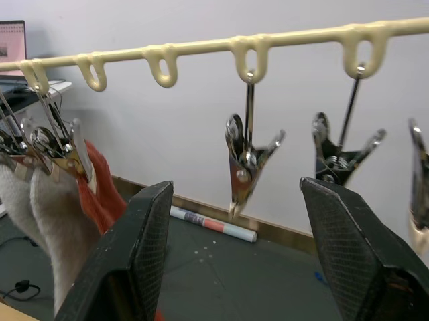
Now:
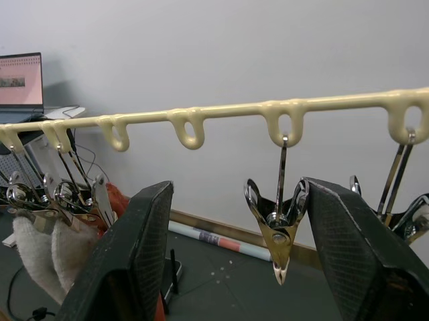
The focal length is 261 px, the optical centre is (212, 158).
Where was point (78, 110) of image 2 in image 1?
[64, 84]
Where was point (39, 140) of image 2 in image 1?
[23, 113]
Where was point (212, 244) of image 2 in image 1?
[196, 224]
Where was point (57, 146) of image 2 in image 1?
moved
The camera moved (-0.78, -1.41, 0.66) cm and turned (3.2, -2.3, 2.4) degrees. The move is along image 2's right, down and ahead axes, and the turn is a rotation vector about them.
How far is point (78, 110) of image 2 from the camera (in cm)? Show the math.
In image 1: (64, 84)
Lens distortion: small
Corrected for the turn = (64, 84) rotated by (-3.2, 2.3, -2.4) degrees = (77, 107)
Parallax in y = 107 − 110 = -3 px, too small to triangulate
Estimated depth ≈ 99.8 cm
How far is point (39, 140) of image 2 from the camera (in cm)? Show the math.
In image 1: (23, 113)
Lens distortion: small
Corrected for the turn = (23, 113) rotated by (-3.2, 2.3, -2.4) degrees = (38, 136)
Parallax in y = 136 − 140 = -4 px, too small to triangulate
Estimated depth ≈ 88.0 cm
